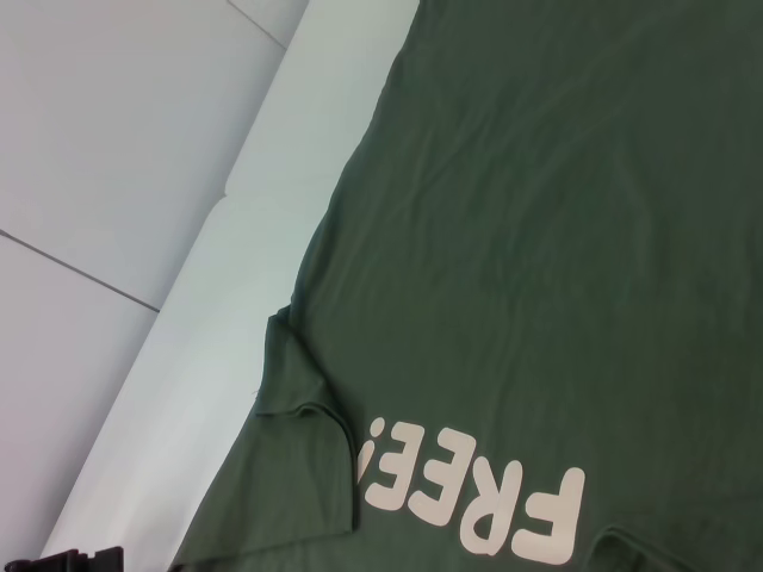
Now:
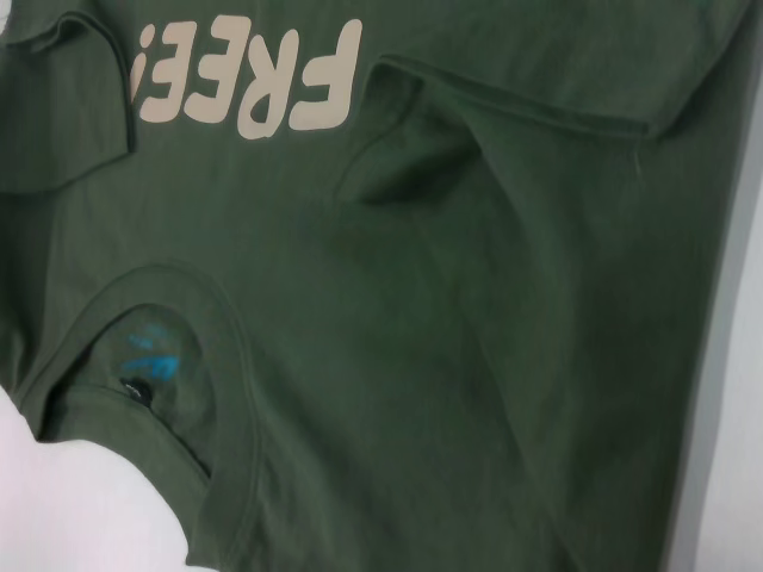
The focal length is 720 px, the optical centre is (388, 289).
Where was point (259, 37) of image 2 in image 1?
[483, 458]
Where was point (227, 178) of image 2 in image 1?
out of view
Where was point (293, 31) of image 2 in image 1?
[517, 462]
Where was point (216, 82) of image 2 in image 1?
[440, 487]
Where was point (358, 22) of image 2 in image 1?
[580, 471]
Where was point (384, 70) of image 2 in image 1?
[612, 540]
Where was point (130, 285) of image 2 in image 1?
out of view
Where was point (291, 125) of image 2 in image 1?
[513, 550]
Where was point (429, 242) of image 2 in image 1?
out of view
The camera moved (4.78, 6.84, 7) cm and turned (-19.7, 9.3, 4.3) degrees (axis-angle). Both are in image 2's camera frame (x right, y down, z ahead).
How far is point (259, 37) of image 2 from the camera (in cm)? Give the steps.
In image 1: (483, 458)
Lens distortion: small
With the camera's turn undone = (483, 458) rotated by (19.7, -9.3, -4.3) degrees = (367, 203)
Parallax in y = 203 - 37 = 166 px
Pixels from centre = 203 - 289 = -86 px
Depth = (focal length * move down - pixels from centre * move ahead) / parallax = (720 * 6.84 - (-86) * 7) / 166 = (4924.8 - (-602)) / 166 = 5526.8 / 166 = 33.3 cm
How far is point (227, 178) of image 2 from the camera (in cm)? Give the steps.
In image 1: out of view, so can't triangulate
Depth ≈ 33.9 cm
